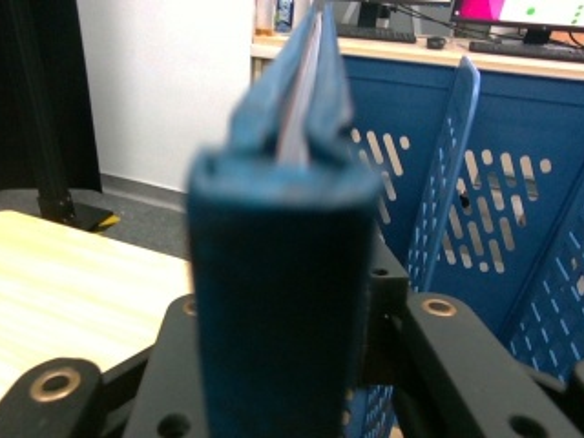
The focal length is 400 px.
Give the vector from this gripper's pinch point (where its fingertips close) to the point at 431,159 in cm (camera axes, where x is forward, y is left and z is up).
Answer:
(15.1, -9.0, 4.5)

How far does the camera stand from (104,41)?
146.2 centimetres

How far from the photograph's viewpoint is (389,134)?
0.264 m

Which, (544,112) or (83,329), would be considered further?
(83,329)

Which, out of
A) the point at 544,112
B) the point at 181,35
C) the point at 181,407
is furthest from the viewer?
the point at 181,35

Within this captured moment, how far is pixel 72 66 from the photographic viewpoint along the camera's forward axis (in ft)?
4.222

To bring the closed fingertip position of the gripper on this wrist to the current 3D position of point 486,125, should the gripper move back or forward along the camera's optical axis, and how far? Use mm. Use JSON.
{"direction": "forward", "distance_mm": 133}

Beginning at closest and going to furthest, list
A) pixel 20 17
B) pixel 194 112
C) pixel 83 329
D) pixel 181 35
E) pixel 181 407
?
1. pixel 181 407
2. pixel 83 329
3. pixel 20 17
4. pixel 181 35
5. pixel 194 112

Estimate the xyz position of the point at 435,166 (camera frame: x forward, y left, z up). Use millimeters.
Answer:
(240, -84, 31)

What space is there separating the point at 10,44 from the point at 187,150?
2.249ft

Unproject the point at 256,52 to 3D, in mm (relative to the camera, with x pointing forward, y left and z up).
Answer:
(1336, 122, 567)

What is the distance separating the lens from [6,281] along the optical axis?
0.420 m

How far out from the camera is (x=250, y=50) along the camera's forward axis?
1.338 meters

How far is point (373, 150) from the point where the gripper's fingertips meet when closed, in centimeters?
17.7

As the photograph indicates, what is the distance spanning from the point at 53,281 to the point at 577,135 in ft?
1.597

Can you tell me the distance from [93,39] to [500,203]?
165.5cm

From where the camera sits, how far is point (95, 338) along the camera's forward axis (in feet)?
1.209

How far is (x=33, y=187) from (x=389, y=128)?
1.658m

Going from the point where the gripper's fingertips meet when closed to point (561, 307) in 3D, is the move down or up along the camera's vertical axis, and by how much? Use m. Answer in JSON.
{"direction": "down", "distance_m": 0.043}

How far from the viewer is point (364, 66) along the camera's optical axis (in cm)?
24.7

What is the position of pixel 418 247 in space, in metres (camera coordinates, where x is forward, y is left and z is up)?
(0.231, -0.071, -0.016)

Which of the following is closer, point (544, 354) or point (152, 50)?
point (544, 354)

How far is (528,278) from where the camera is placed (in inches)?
10.98

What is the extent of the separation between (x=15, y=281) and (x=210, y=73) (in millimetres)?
1164

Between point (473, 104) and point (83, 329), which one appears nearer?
point (473, 104)

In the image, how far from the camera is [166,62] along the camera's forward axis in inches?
56.73

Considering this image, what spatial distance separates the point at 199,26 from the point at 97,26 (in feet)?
1.426
